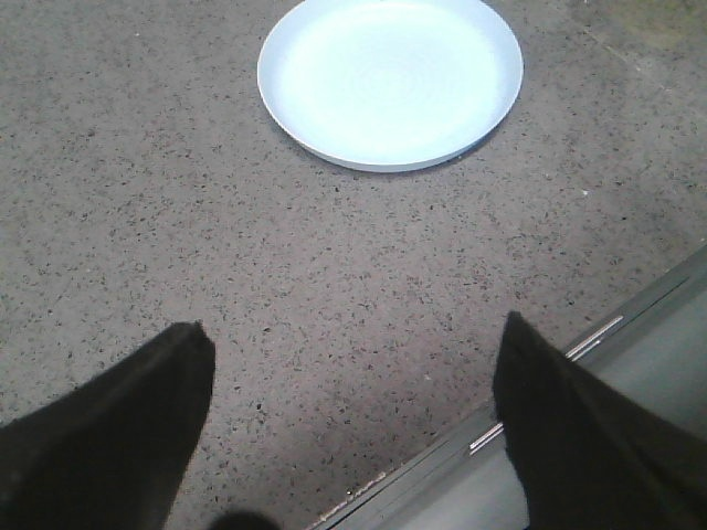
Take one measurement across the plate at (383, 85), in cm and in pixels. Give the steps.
Real size: about 17.8 cm
Opposite edges: (259, 86), (519, 86)
Apparent size = 519 - 259 = 260 px
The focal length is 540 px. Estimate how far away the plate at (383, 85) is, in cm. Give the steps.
Distance from the camera = focal length * real size / apparent size = 540 * 17.8 / 260 = 37.0 cm
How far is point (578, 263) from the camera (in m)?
0.317
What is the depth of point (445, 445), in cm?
27.0
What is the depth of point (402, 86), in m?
0.389
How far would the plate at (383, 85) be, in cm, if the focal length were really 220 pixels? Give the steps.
Distance from the camera = focal length * real size / apparent size = 220 * 17.8 / 260 = 15.1 cm
